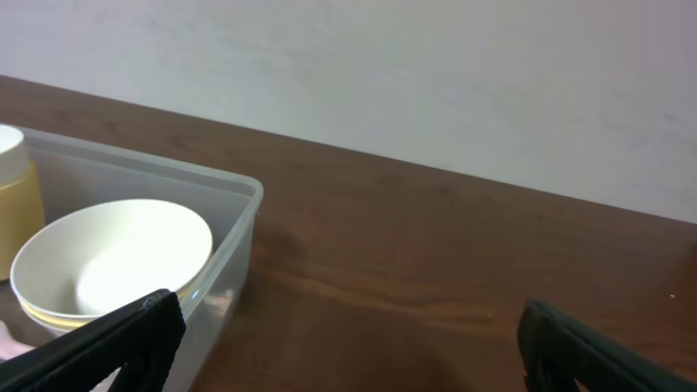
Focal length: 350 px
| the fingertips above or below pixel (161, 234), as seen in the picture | below |
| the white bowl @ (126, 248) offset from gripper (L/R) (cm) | 17.1 to the left |
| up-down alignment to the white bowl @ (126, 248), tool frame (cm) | 8.0 down |
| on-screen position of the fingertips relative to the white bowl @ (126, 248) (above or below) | below |
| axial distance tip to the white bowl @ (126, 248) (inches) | 6.2 |
